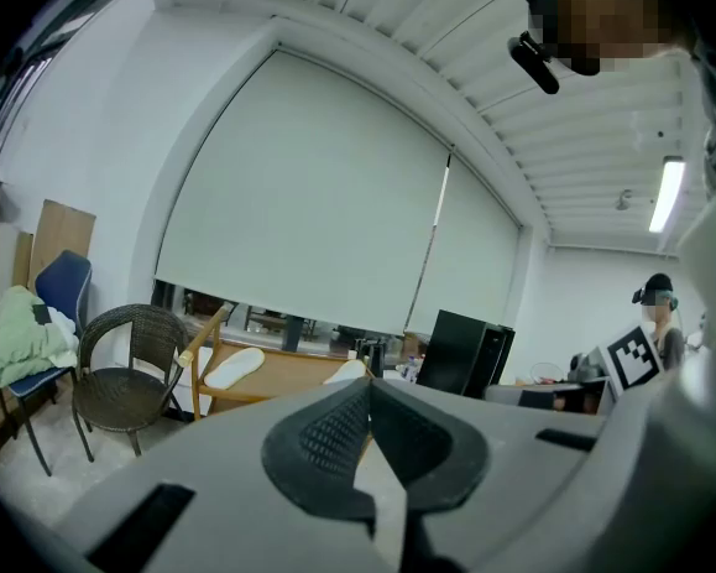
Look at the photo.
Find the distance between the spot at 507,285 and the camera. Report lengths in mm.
2274 millimetres
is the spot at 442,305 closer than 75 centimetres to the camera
No
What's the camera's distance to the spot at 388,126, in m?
1.236 metres
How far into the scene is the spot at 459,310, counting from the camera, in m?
1.785 metres
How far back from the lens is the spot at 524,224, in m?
2.288 metres
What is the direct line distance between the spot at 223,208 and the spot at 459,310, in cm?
214.2 centimetres
